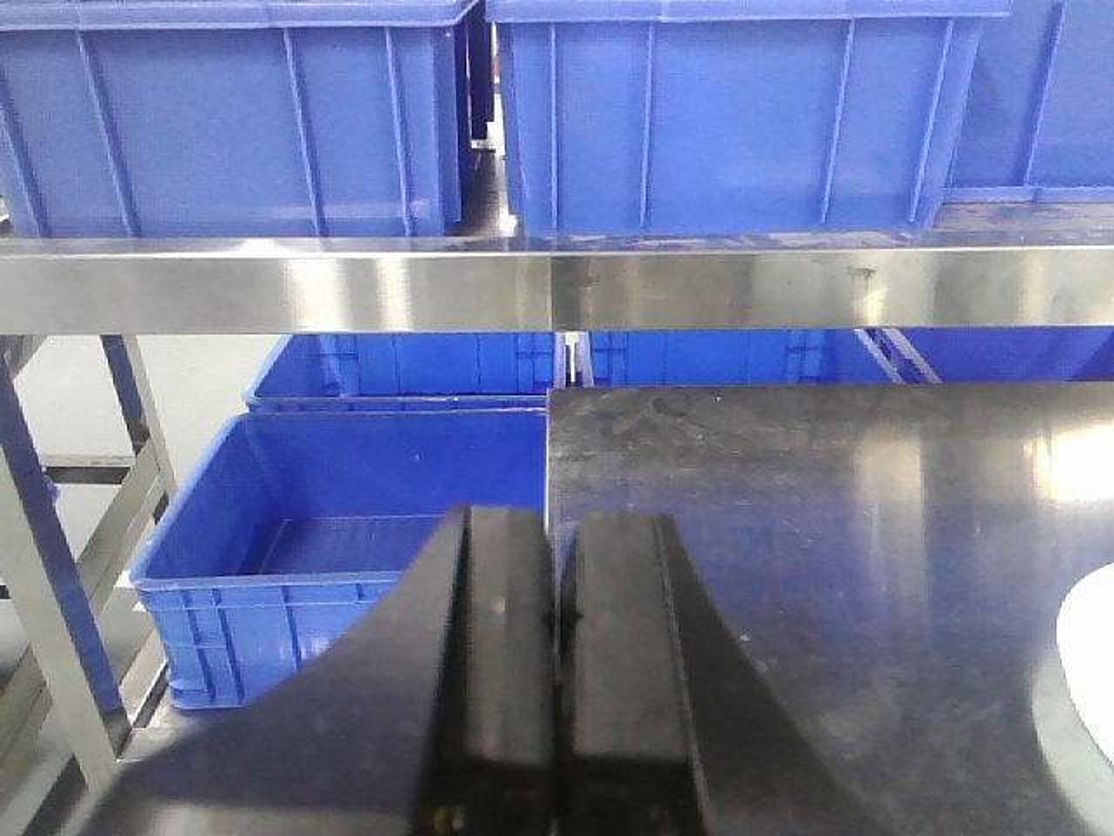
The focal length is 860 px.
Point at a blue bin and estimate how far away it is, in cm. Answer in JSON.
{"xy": [303, 514], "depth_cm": 119.1}
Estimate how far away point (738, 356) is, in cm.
129.2
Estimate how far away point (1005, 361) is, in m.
1.173
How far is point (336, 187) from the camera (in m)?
0.611
